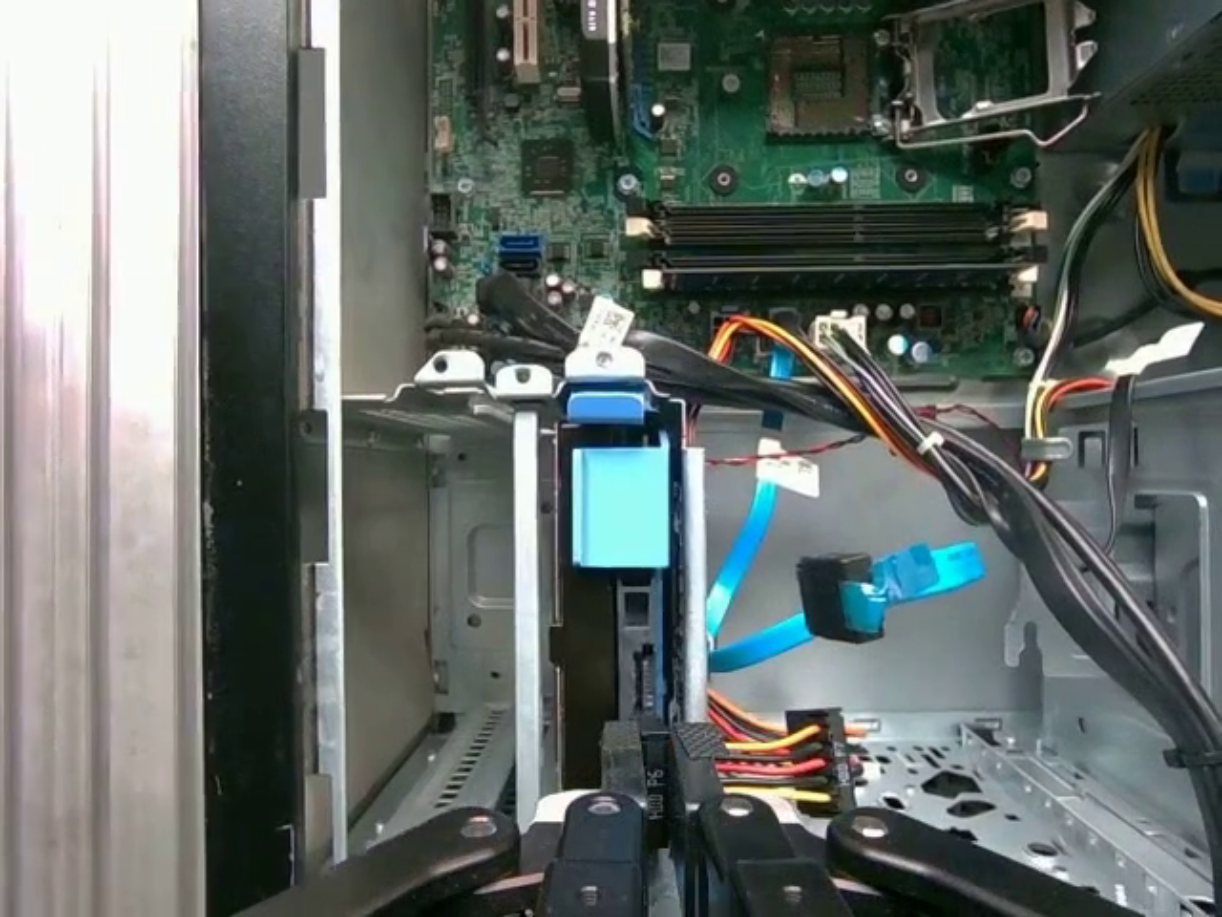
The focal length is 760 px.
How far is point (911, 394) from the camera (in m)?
0.304
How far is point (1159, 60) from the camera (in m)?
0.241
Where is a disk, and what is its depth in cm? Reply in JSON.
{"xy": [621, 503], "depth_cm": 16.5}
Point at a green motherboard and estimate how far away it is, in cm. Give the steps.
Location: (820, 132)
Opposite edges: (432, 191), (1035, 191)
Apparent span = 1035 - 432 = 603 px
True span ≈ 24.2 cm
Depth = focal length * true span / apparent span = 760 * 24.2 / 603 = 30.5 cm
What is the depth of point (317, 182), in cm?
15.7
